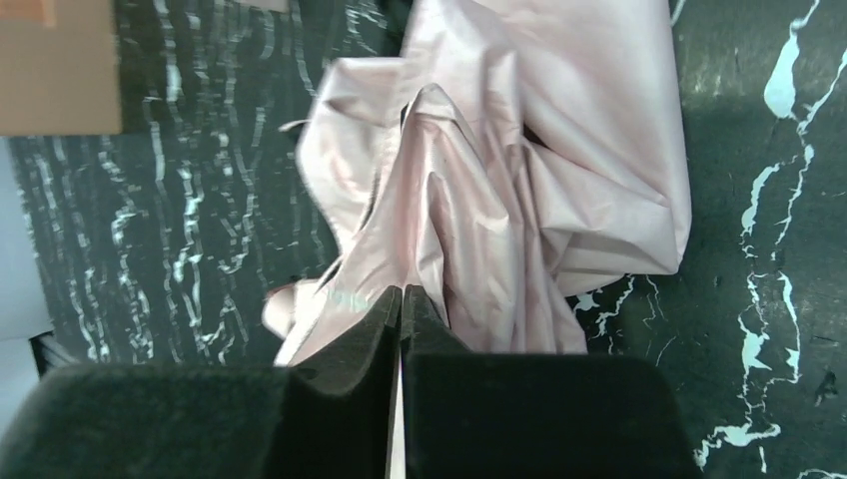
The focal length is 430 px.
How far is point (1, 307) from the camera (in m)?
0.601
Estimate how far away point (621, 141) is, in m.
0.159
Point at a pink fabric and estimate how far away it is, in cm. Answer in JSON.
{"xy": [512, 222], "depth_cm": 14.4}
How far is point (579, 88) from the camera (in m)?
0.157
